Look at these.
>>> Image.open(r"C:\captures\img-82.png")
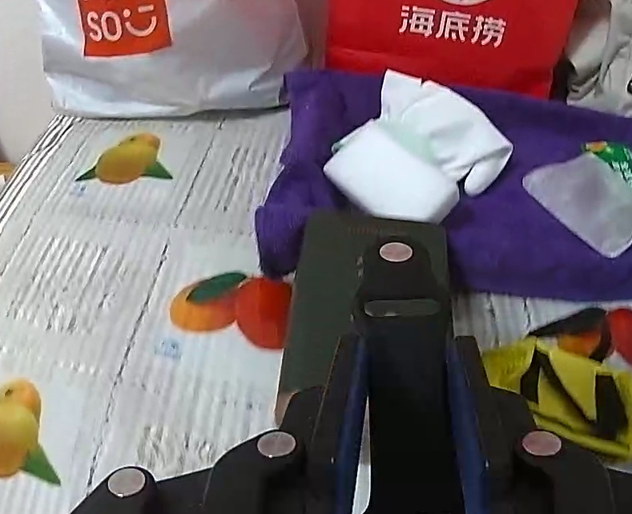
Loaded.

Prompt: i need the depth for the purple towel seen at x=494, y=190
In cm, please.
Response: It's about 37.2 centimetres away.

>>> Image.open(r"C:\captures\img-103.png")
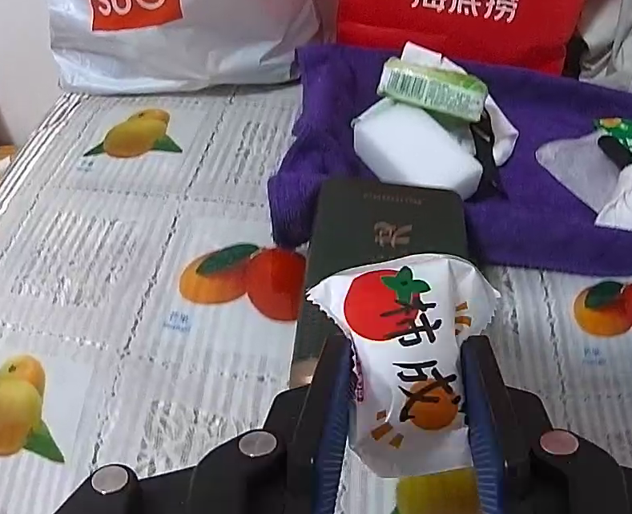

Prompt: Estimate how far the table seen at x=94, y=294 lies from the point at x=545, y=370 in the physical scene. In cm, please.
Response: I'd say 27.1 centimetres.

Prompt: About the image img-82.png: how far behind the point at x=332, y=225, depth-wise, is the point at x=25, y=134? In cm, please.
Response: Looks like 37.8 centimetres.

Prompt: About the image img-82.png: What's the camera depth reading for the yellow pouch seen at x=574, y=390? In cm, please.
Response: The depth is 24.6 centimetres.

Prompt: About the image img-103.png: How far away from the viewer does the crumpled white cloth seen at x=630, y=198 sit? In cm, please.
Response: It's about 31.2 centimetres away.

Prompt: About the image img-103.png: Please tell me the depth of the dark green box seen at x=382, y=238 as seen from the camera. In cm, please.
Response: 23.3 centimetres.

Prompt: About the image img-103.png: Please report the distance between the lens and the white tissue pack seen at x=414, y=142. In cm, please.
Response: That's 30.7 centimetres.

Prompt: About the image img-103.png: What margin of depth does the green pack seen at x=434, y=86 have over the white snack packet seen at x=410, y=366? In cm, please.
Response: Approximately 19.1 centimetres.

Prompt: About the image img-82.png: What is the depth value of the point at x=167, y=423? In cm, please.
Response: Roughly 24.8 centimetres.

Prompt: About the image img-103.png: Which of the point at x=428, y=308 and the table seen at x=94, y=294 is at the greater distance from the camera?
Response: I'd go with the table seen at x=94, y=294.

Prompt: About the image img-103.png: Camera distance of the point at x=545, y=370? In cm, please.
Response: Looks like 25.4 centimetres.

